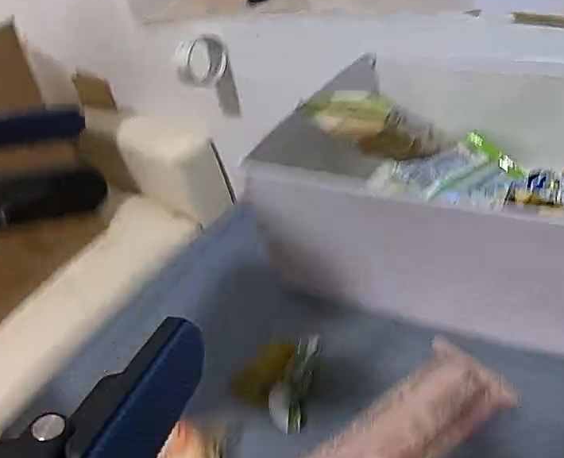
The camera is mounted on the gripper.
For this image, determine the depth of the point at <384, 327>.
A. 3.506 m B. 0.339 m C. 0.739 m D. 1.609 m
B
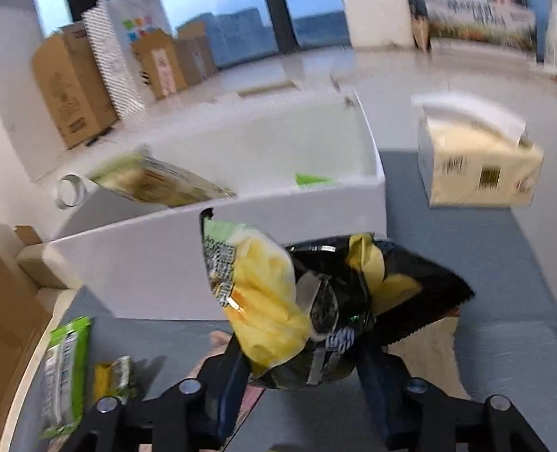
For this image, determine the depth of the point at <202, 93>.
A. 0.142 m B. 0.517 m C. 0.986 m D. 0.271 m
B
